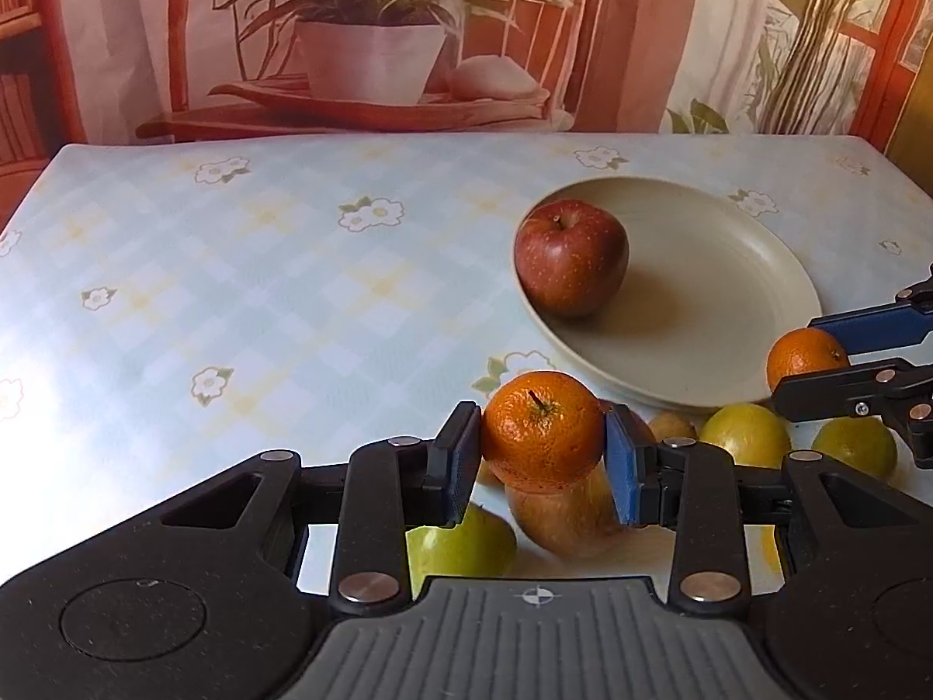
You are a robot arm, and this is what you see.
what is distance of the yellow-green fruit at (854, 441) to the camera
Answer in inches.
9.4 inches
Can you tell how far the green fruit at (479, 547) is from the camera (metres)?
0.190 metres
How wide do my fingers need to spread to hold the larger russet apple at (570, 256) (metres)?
0.060 metres
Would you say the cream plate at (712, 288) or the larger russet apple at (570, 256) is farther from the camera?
The cream plate
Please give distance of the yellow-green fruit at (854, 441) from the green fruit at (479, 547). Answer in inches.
7.0 inches
